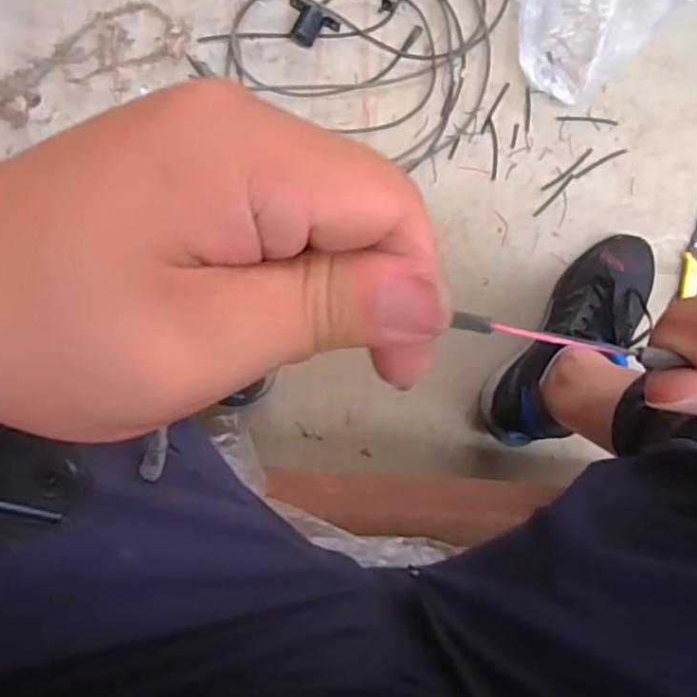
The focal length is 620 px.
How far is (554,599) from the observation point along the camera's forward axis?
37.8 centimetres

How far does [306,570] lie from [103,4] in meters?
0.629

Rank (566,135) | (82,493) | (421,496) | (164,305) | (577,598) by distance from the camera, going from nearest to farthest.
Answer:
1. (164,305)
2. (82,493)
3. (577,598)
4. (421,496)
5. (566,135)

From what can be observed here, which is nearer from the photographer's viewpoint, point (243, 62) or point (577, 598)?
point (577, 598)

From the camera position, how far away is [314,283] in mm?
128

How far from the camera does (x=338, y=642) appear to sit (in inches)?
14.94

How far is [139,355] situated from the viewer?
115mm

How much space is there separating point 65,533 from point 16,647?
0.051 metres

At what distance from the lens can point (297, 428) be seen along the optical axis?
29.74 inches

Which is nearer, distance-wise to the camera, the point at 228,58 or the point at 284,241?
the point at 284,241

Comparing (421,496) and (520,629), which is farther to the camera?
(421,496)

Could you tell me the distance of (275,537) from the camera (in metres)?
0.389

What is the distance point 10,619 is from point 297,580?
144mm

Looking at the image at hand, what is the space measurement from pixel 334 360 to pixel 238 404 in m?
0.120

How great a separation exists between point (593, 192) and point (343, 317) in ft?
2.244

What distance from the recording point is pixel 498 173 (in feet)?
2.302

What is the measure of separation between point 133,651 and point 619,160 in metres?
0.679

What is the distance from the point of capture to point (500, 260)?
28.63 inches

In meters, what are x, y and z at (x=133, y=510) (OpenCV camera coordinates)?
(-0.102, 0.076, 0.332)

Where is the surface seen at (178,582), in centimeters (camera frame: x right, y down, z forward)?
(-8.5, 11.8, 35.5)

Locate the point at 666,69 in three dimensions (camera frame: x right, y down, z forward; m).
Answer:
(0.385, -0.337, 0.678)

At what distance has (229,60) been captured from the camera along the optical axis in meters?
0.680

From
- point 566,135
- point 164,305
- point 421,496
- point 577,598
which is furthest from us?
point 566,135
